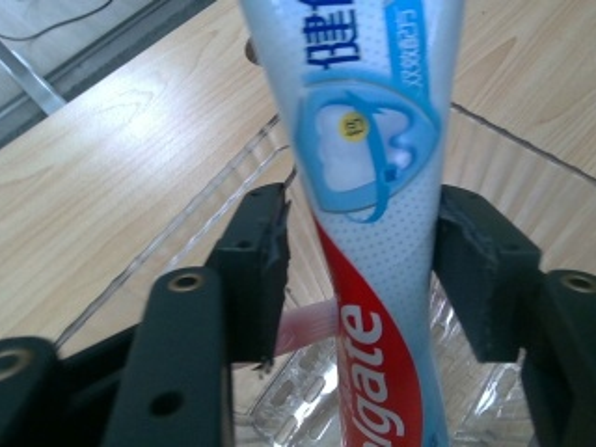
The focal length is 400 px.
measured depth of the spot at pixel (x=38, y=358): 6.0 cm
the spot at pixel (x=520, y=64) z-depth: 24.4 cm
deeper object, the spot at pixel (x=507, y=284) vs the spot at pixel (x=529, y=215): the spot at pixel (x=529, y=215)
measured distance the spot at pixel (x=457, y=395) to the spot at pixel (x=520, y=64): 20.6 cm
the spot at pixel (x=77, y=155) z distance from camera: 27.8 cm
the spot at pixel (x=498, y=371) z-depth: 16.5 cm
